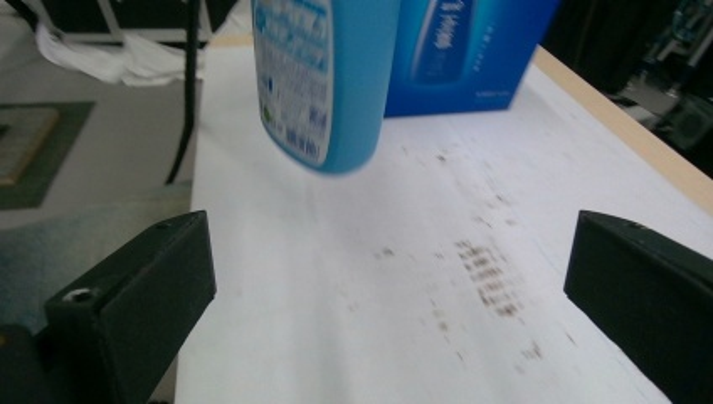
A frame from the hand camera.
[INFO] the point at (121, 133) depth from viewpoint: 54.8 in
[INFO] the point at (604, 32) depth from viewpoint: 61.7 in
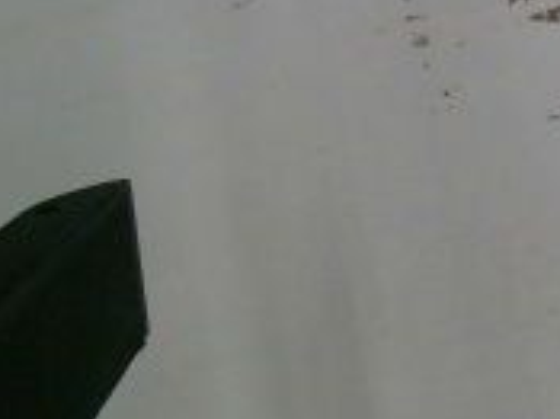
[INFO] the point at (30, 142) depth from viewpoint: 9.8 in
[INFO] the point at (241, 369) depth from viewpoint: 9.0 in
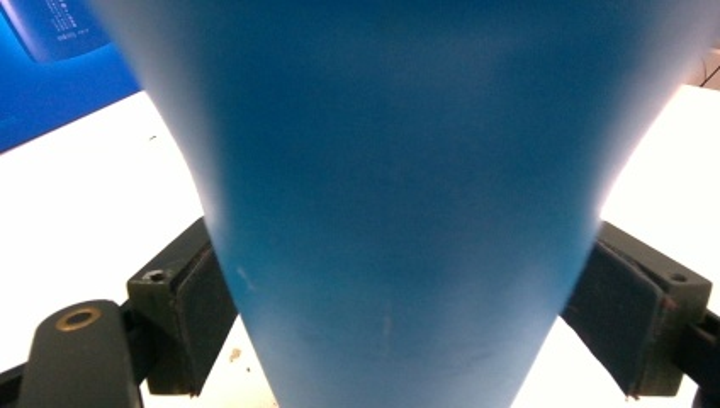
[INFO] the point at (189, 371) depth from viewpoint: 2.8 in
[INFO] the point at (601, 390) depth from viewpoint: 5.5 in
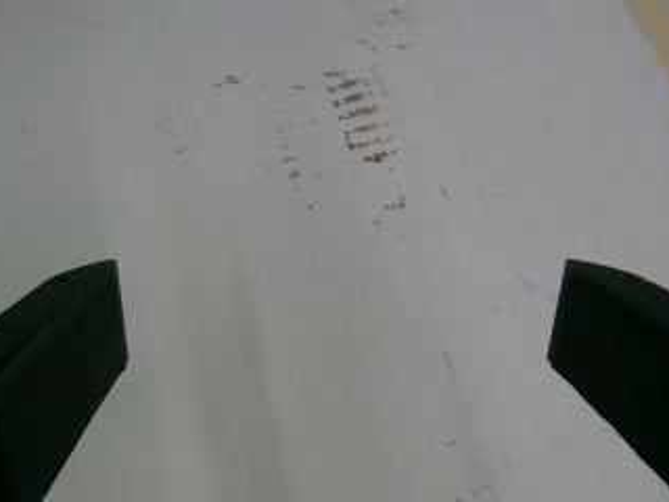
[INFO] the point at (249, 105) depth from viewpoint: 11.0 in
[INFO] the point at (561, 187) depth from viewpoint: 12.5 in
